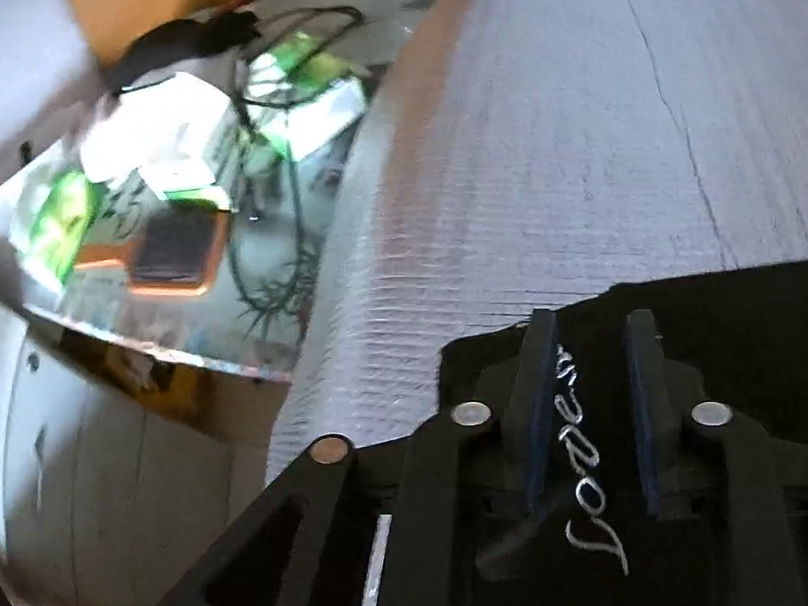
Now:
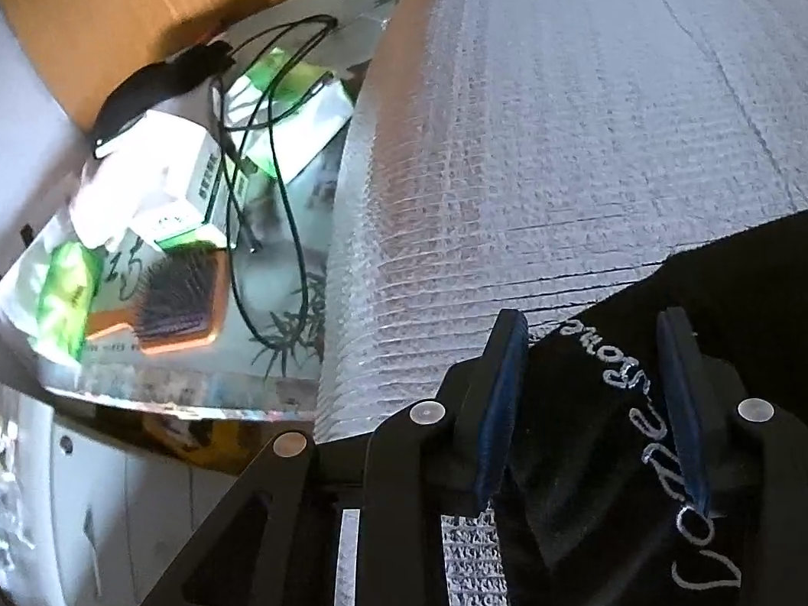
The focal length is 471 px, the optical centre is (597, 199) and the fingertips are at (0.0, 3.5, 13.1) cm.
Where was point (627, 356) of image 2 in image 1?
[564, 352]
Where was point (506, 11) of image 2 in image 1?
[518, 55]
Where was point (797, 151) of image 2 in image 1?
[738, 223]
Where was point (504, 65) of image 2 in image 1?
[508, 107]
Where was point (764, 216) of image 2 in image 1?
[696, 269]
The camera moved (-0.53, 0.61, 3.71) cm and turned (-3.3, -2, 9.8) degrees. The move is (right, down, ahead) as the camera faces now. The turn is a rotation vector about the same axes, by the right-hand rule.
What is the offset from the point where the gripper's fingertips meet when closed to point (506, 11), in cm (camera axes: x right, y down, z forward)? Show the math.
Match in image 1: (518, 55)
Lens distortion: too large to triangulate
Depth ≈ 23.0 cm
Right of the camera ≈ -4.8 cm
Down from the camera ≈ -9.9 cm
From the fingertips = (right, down, depth) − fingertips = (-4.8, -9.9, 23.0) − (0.0, 3.5, 13.1) = (-4.8, -13.4, 9.9) cm
Between the fingers? no
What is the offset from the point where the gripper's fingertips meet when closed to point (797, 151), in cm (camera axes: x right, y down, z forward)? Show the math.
Match in image 1: (738, 223)
Lens distortion: too large to triangulate
Depth ≈ 16.3 cm
Right of the camera ≈ 7.4 cm
Down from the camera ≈ -1.8 cm
From the fingertips = (right, down, depth) − fingertips = (7.4, -1.8, 16.3) − (0.0, 3.5, 13.1) = (7.4, -5.3, 3.2) cm
Between the fingers? no
